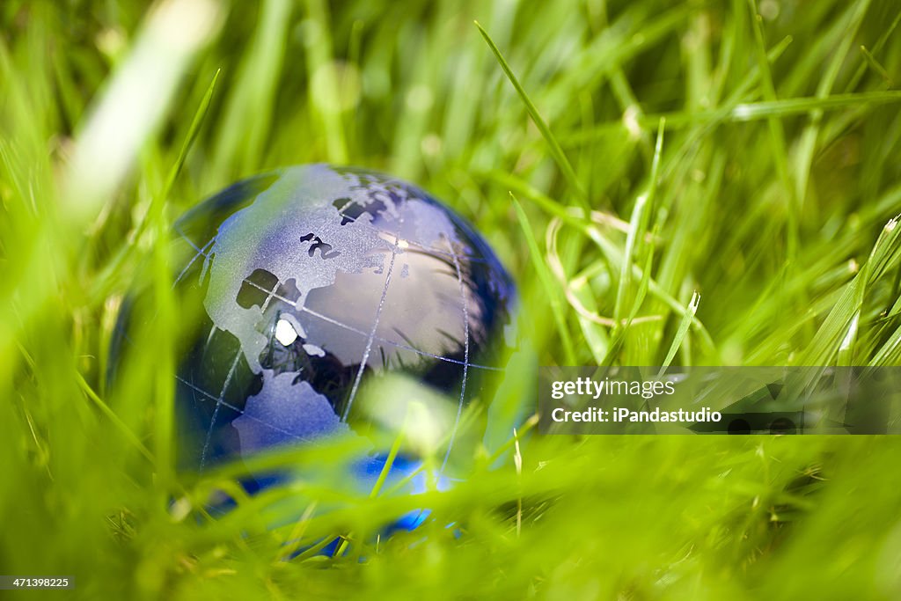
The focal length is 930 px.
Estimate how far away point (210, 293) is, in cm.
15.8
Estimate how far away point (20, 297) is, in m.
0.150
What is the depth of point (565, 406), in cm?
17.6
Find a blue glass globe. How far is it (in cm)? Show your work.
Pixel: (334, 322)
Opposite edges: (186, 327), (510, 316)
Size in the image = sqrt((510 - 186)^2 + (327 - 316)^2) = 324 px
True size: about 5.5 cm
Distance from the camera = focal length * true size / size in the image = 930 * 5.5 / 324 = 15.8 cm
